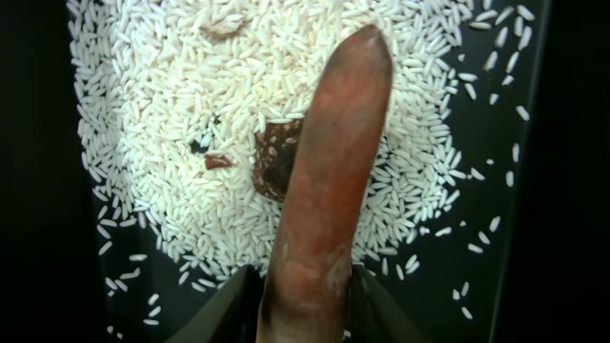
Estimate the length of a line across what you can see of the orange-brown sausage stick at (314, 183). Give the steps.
Actual size: about 2.0 cm
Opposite edges: (289, 179), (362, 193)
Apparent size = sqrt((362 - 289)^2 + (193 - 179)^2) = 74 px
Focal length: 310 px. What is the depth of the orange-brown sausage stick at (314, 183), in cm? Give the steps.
Distance = focal length * actual size / apparent size = 310 * 2.0 / 74 = 8.4 cm
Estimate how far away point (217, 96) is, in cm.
11.0
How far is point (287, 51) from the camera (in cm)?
10.7
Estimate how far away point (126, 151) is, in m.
0.116
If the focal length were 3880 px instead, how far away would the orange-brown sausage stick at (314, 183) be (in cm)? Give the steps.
Distance = focal length * actual size / apparent size = 3880 * 2.0 / 74 = 104.9 cm
